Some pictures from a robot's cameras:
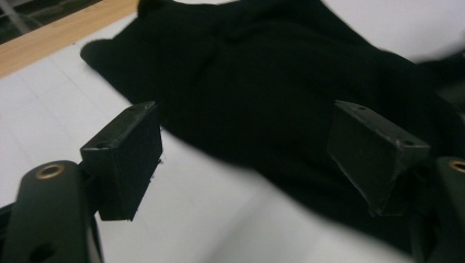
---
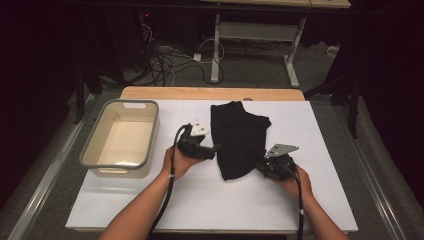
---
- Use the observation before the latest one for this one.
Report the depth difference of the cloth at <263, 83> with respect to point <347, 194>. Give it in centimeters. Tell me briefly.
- The cloth at <263, 83> sits 5.6 cm further back.
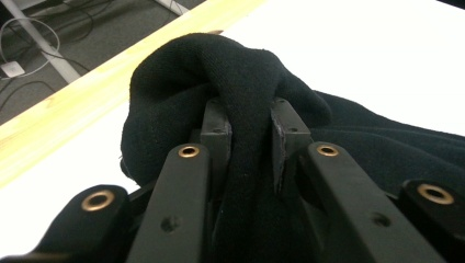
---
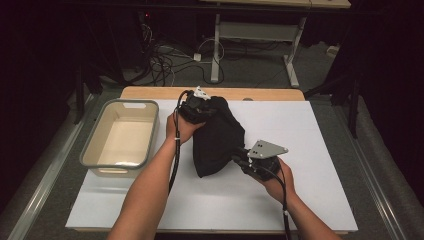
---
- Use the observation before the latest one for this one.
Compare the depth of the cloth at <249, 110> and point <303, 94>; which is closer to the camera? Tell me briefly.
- Closer: the cloth at <249, 110>
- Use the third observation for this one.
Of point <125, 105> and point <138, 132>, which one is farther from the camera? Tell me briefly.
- My answer is point <125, 105>.
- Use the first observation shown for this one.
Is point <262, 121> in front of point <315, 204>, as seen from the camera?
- Nope
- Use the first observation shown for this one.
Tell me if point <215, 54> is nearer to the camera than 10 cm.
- Nope
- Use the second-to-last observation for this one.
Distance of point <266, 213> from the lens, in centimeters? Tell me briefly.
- Approximately 9.0 cm.
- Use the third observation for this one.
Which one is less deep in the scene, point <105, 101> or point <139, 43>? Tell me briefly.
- Going with point <105, 101>.
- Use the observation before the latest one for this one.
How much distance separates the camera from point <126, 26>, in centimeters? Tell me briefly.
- Roughly 144.7 cm.
